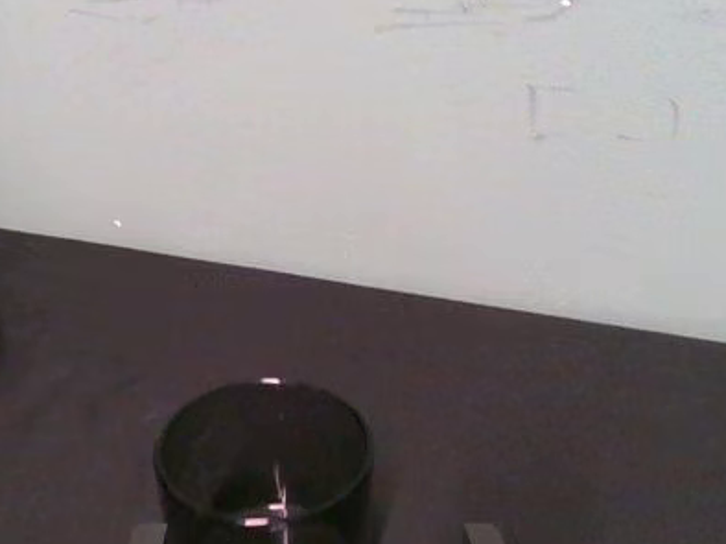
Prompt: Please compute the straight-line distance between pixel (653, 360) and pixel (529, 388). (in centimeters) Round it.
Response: 7 cm

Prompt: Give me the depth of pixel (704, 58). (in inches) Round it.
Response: 13 in

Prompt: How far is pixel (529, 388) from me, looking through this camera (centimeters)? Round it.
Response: 34 cm

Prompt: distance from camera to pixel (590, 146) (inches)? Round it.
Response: 15 in

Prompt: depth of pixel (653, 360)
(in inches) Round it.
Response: 14 in

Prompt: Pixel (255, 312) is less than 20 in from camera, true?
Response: Yes

